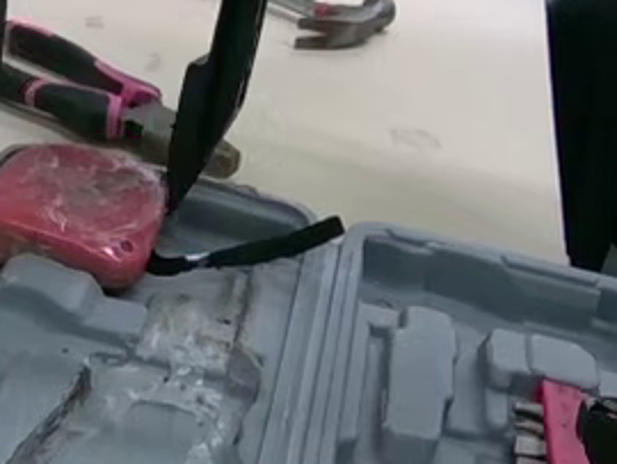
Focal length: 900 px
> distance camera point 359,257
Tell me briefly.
The camera sees point 359,257 at a depth of 12.3 inches.
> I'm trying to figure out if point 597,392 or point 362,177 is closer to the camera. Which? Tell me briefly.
Of the two, point 597,392 and point 362,177, the one nearest the camera is point 597,392.
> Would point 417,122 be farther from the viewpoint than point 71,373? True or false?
true
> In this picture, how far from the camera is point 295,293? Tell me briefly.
The estimated depth of point 295,293 from the camera is 11.5 inches.
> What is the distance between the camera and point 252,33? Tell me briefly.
Point 252,33 sits 10.6 inches from the camera.
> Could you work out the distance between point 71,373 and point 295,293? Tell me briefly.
Going straight from point 71,373 to point 295,293 covers 3.2 inches.
